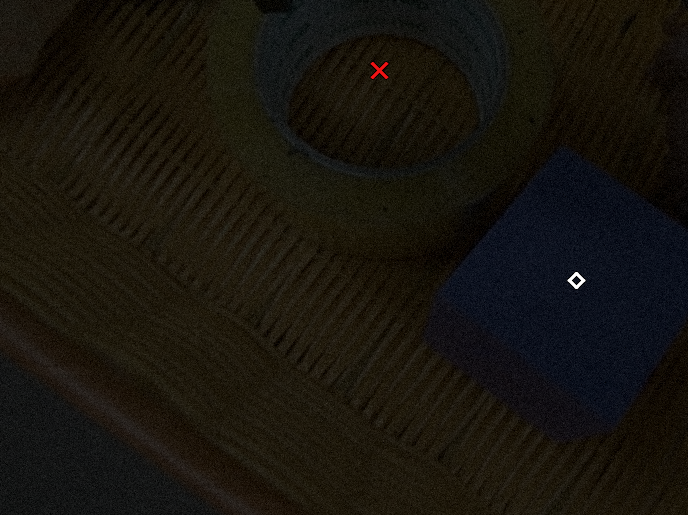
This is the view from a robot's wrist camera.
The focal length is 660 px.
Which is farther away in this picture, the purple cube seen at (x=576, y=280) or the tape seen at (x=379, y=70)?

the tape

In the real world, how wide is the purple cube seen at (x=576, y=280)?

approximately 2.3 inches

